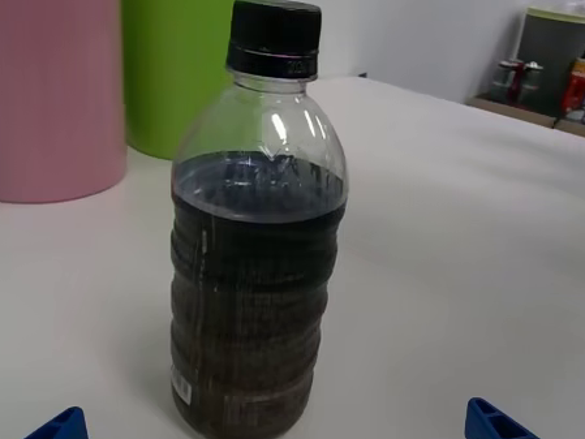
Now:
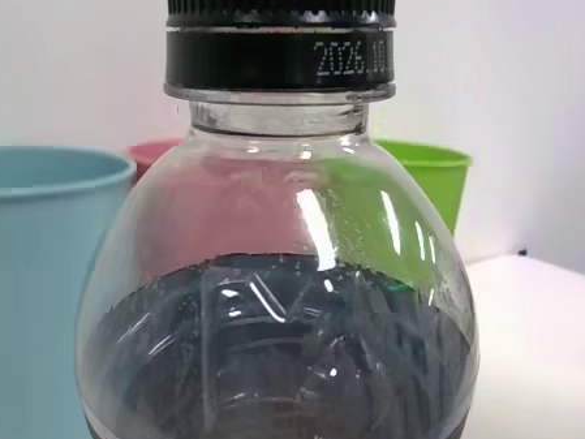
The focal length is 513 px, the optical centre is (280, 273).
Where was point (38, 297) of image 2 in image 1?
out of view
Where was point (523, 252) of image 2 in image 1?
[363, 74]
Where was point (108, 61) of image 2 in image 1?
out of view
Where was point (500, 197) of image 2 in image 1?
[337, 8]
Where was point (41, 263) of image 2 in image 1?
out of view
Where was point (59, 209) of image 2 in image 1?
out of view
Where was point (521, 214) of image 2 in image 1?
[359, 30]
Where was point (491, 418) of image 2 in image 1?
hidden
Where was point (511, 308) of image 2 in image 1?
[343, 111]
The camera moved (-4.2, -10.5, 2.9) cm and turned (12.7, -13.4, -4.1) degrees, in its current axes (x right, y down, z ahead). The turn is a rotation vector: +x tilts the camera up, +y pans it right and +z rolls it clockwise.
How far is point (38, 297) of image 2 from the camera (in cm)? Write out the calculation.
Match in image 1: out of view, so can't triangulate
Depth by eye ≈ 27.3 cm
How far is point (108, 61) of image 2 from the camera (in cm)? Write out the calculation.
Match in image 1: out of view, so can't triangulate
Depth by eye ≈ 43.1 cm
